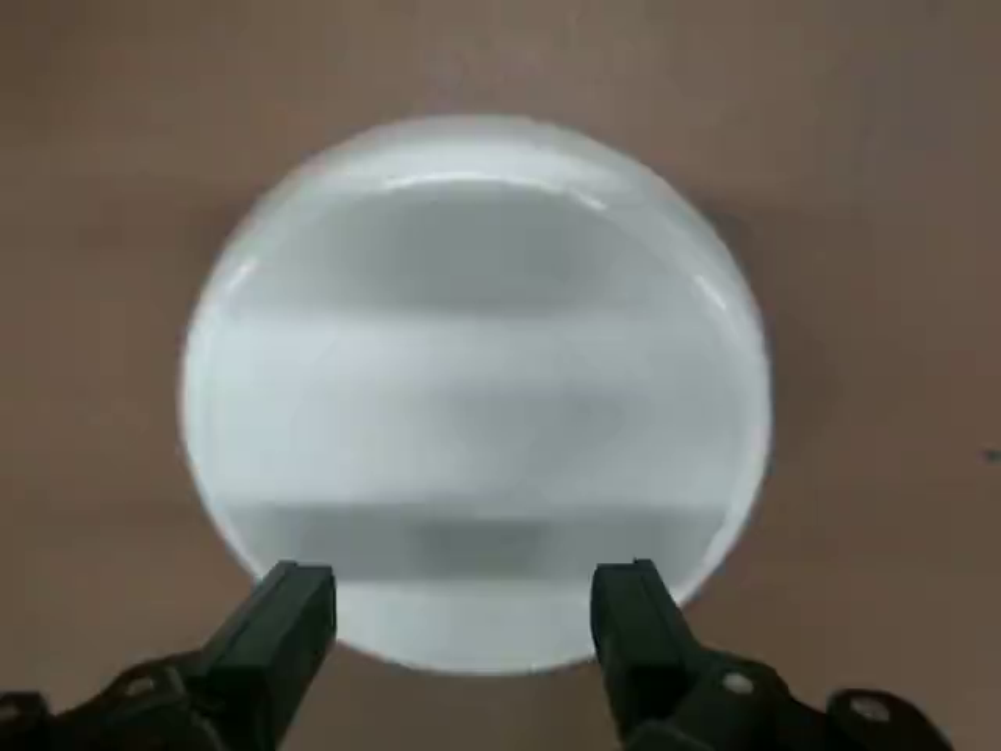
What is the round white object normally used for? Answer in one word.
Eating
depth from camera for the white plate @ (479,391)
It's 16.4 cm away.
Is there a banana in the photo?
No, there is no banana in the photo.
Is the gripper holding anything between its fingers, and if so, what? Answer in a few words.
Nothing, it's open
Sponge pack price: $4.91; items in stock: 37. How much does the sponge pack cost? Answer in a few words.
$4.91
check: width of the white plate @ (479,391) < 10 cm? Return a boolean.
False
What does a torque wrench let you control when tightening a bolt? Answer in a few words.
How tightly it's turned
